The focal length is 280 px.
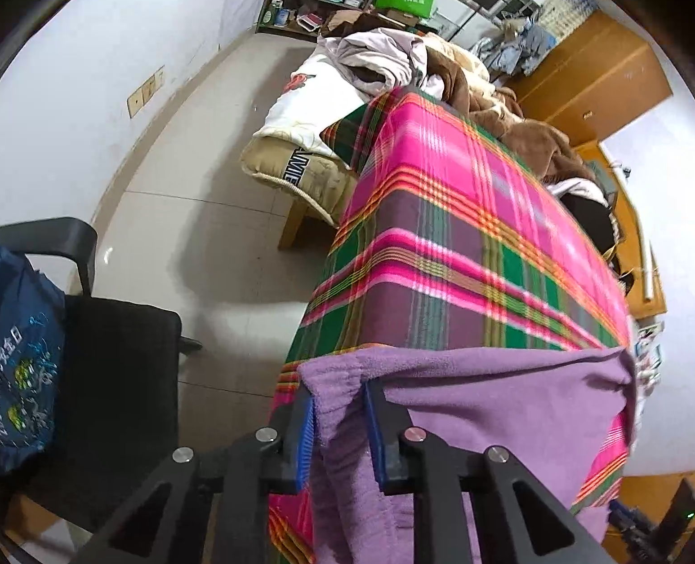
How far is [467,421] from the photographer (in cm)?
12.9

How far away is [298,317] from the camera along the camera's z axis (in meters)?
0.83

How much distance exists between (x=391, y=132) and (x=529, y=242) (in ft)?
0.59

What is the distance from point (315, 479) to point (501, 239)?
0.23m

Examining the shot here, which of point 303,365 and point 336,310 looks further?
point 336,310

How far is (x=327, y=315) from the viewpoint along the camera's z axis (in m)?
0.19

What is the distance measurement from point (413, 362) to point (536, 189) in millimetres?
344

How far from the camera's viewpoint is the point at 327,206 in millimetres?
553

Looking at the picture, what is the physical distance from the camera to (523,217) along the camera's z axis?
25.4 centimetres

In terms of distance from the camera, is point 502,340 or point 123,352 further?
point 123,352

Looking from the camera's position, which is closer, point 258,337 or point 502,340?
point 502,340

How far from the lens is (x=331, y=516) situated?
0.09 meters

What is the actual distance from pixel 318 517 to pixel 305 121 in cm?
59.4

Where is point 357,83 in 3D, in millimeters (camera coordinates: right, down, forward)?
(31, -542, 602)

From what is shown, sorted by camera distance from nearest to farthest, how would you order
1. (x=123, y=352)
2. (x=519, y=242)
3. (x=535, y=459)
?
(x=535, y=459) → (x=519, y=242) → (x=123, y=352)

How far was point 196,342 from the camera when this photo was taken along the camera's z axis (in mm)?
577

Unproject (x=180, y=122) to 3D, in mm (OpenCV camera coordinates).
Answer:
(-715, -726, 894)

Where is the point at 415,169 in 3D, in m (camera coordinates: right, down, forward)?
(0.053, -0.089, 0.199)

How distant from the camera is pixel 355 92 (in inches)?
23.44

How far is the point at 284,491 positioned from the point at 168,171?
1109 millimetres

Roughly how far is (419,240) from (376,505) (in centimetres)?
15.5

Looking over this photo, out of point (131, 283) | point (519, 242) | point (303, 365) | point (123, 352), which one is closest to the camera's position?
point (303, 365)

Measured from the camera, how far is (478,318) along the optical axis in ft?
0.57
